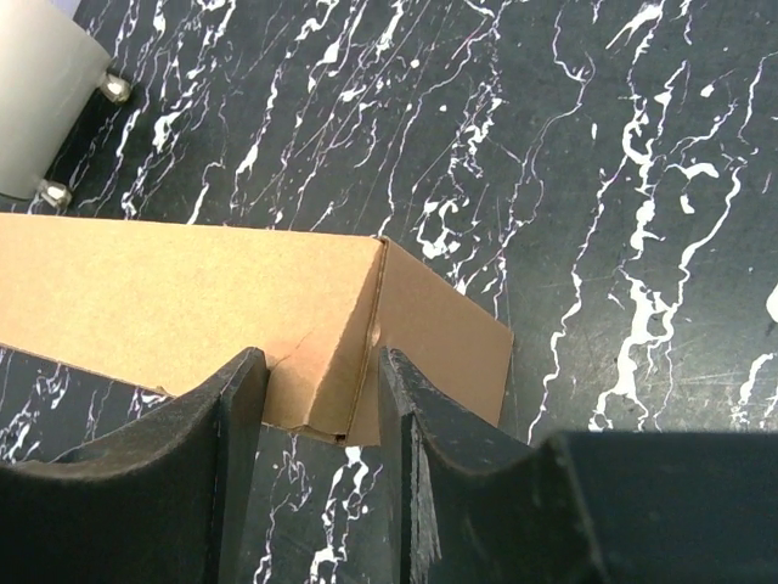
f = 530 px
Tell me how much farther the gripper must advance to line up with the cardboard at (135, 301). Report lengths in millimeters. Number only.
38
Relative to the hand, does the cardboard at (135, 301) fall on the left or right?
left
